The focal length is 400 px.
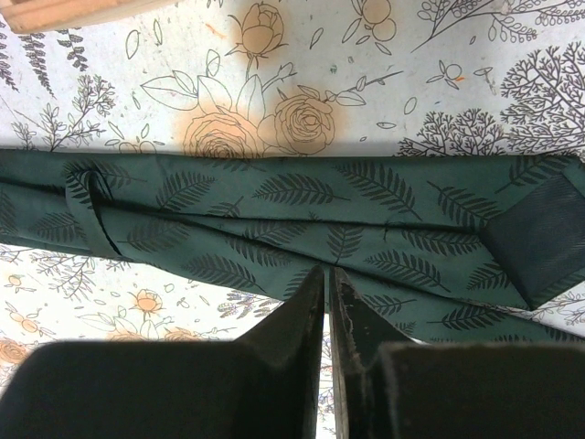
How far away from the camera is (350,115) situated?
16.3cm

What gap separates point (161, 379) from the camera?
1.31 inches

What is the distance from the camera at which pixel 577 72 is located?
0.135 metres

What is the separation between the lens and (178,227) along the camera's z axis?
0.201m

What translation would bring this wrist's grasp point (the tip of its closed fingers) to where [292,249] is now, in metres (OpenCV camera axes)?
(-0.013, -0.005, 0.047)

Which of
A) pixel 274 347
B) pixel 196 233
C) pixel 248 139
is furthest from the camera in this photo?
pixel 196 233

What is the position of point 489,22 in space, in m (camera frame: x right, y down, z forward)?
(0.070, -0.070, 0.134)

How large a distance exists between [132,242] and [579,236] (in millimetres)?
210

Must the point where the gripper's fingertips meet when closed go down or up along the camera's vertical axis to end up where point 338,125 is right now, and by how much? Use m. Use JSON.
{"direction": "up", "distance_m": 0.060}

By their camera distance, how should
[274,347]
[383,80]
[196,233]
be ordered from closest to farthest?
[274,347] < [383,80] < [196,233]

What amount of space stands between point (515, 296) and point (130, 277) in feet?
0.696

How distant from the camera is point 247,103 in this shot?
0.171m

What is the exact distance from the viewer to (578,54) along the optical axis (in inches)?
5.19

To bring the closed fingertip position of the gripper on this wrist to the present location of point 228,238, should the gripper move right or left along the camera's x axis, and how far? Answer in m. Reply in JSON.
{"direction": "left", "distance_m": 0.045}

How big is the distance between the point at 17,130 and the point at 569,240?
0.864 ft

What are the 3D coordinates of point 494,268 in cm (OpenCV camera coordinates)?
(9.4, 2.3, 17.5)

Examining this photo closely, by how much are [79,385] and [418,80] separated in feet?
0.491

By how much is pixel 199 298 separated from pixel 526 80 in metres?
0.199

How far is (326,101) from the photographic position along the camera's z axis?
6.40 inches

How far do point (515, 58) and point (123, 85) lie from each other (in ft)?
0.526

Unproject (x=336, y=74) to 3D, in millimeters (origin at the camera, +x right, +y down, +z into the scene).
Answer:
(18, -57, 156)

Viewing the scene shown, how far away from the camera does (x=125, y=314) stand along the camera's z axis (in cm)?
26.1

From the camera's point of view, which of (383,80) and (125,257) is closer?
(383,80)

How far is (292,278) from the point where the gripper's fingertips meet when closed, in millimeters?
56

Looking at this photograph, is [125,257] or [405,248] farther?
[125,257]

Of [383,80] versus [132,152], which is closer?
[383,80]

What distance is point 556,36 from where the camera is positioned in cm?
13.1
